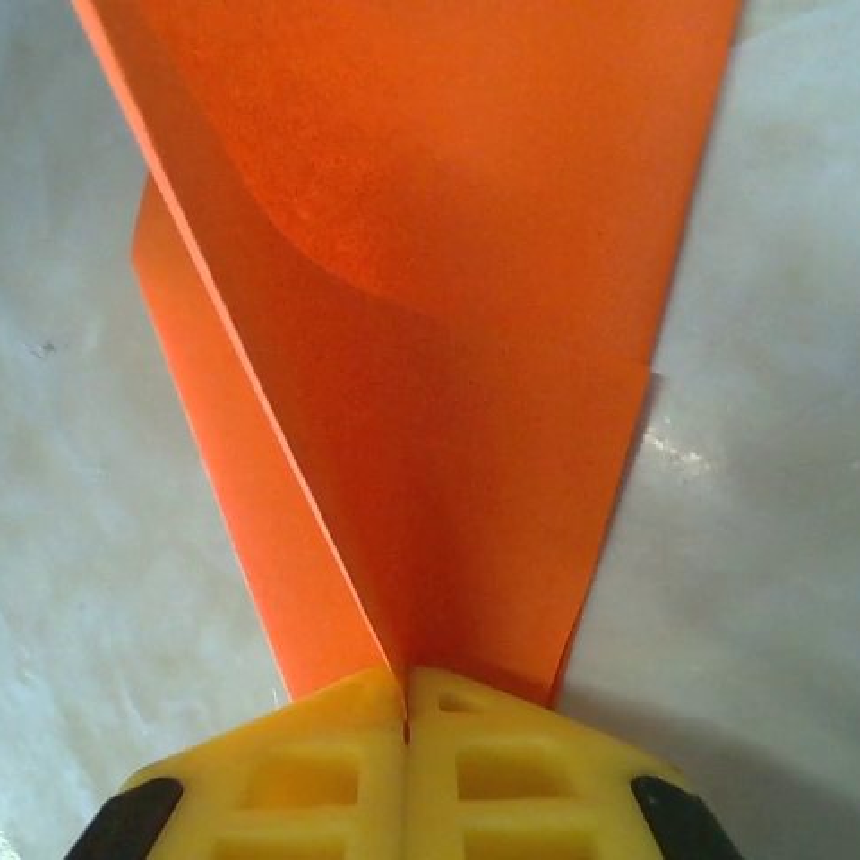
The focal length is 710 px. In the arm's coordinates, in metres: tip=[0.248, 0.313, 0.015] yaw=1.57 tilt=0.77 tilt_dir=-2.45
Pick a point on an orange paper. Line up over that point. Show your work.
Orange paper: at (411, 219)
Where the gripper would land: (420, 696)
Error right in the image ≈ 0.007 m
Error up in the image ≈ 0.063 m
Image right, in the arm's axes = (cos(yaw), sin(yaw)) = (cos(1.57), sin(1.57)) = (0.001, 1.000)
Image up, in the arm's axes = (-sin(yaw), cos(yaw)) = (-1.000, 0.001)
Move = error right · image right + error up · image up = 0.007 · (0.001, 1.000) + 0.063 · (-1.000, 0.001) = (-0.063, 0.007) m
Goal = tip + move = (0.248, 0.313) + (-0.063, 0.007) = (0.185, 0.320) m
Distance to move = √((-0.063)² + 0.007²) = 0.063 m
Lined up to begin with (within 0.02 m)? 0.063 ≥ 0.02, so no
